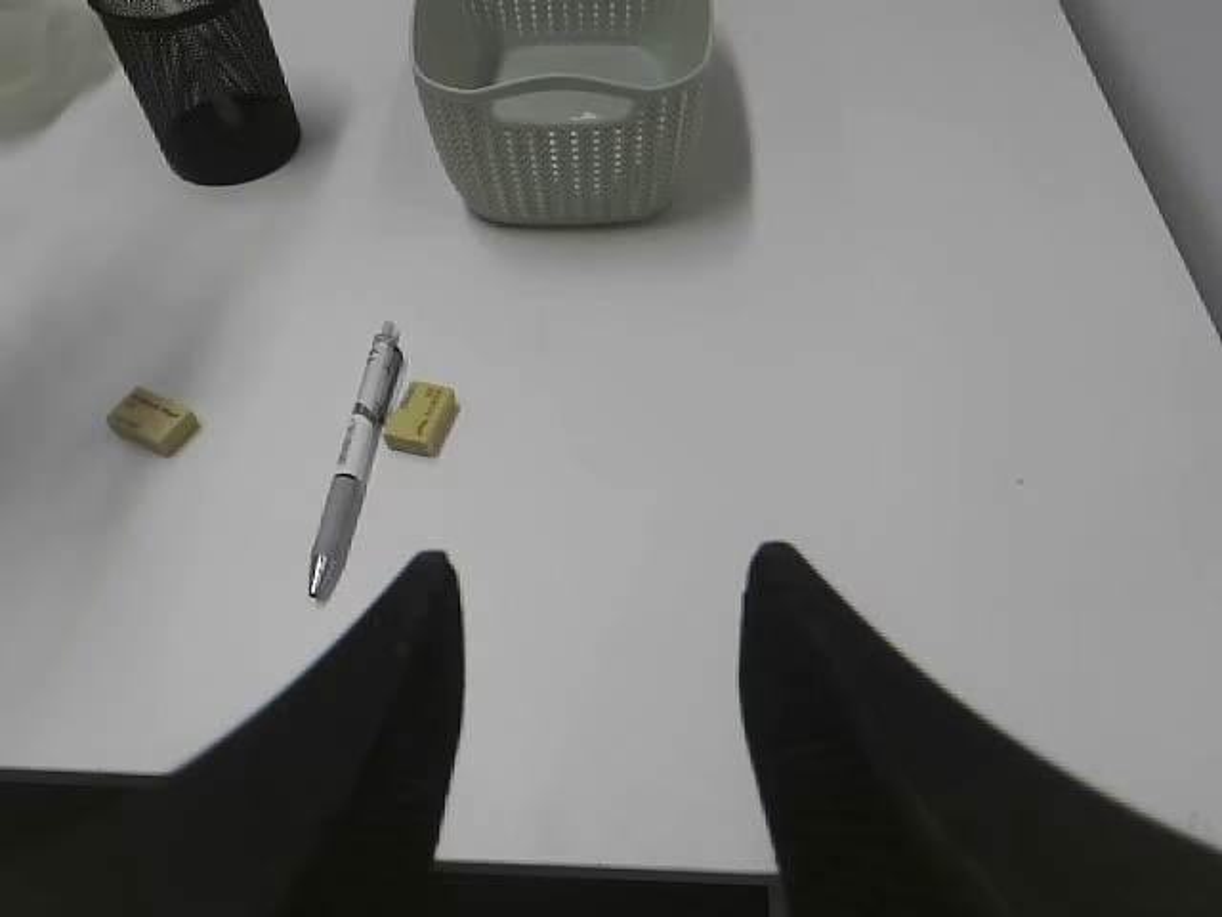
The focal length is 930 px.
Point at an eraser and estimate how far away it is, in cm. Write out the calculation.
Position in the image: (146, 419)
Edge pixels: (117, 405), (188, 438)
Size in the image = √((188 − 117)² + (438 − 405)²) = 78 px
Actual size ≈ 3.4 cm
Depth = focal length × actual size / size in the image = 930 × 3.4 / 78 = 40.5 cm
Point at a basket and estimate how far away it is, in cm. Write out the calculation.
Position in the image: (545, 132)
Edge pixels: (424, 112), (701, 112)
Size in the image = 701 − 424 = 277 px
Actual size ≈ 13.2 cm
Depth = focal length × actual size / size in the image = 930 × 13.2 / 277 = 44.3 cm
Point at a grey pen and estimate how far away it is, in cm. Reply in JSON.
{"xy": [384, 363], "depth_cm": 42.9}
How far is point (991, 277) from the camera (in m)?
0.468
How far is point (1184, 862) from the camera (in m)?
0.059
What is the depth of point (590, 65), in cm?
58.6
